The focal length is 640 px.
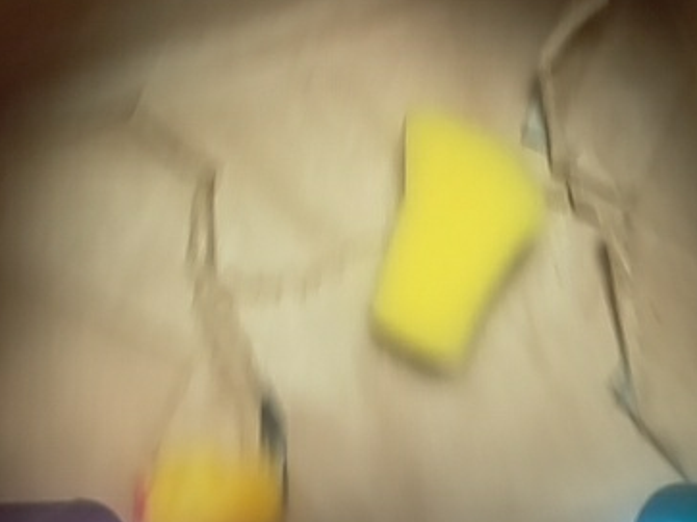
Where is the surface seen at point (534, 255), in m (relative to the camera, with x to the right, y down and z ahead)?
(0.052, -0.002, 0.179)

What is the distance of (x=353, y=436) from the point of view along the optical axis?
16.8 centimetres

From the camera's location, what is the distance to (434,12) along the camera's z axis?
194 millimetres

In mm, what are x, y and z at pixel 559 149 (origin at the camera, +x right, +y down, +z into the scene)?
(61, -33, 185)

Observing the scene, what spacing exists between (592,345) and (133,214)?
0.437 ft

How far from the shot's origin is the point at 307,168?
18.4cm

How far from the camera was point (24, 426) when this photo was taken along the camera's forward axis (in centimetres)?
16.9

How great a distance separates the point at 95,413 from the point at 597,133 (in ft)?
0.531

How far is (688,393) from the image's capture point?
17.0cm

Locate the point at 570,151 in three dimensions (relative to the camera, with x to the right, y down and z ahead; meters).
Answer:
(0.064, -0.032, 0.185)

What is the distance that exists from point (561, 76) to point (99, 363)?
155 millimetres

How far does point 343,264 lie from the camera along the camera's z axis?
0.178 m

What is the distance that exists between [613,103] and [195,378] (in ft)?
0.470

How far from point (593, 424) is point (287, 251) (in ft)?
0.320

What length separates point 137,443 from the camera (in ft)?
0.546

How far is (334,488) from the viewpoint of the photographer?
16.5 centimetres

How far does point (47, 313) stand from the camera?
17.3 cm

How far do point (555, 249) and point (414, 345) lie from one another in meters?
0.053
